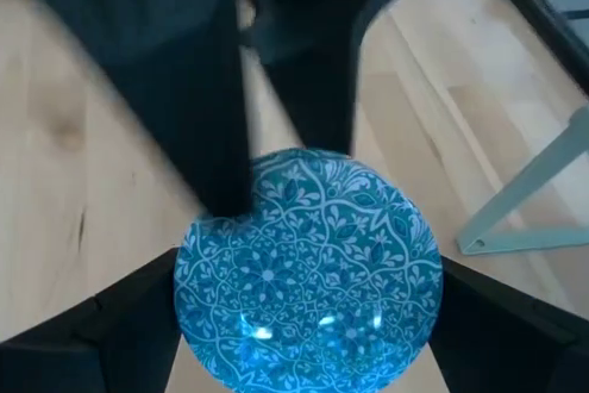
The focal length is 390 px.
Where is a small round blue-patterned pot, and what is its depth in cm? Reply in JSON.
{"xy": [308, 278], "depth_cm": 8.5}
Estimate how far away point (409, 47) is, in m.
0.397
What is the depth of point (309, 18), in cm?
14.6
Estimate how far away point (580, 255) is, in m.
0.296
